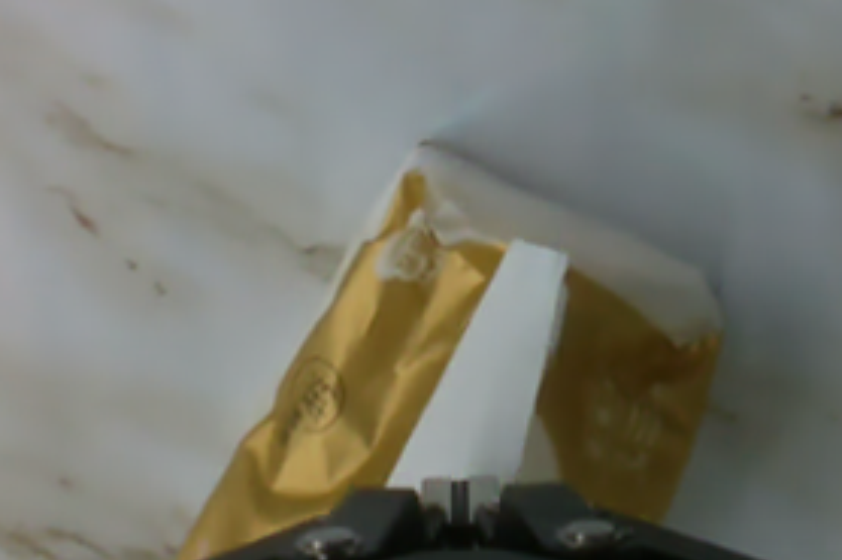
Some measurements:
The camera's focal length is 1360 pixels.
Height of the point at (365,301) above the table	2.9 centimeters
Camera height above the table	35.8 centimeters
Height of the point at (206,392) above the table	0.0 centimeters
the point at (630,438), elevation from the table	4.7 centimeters
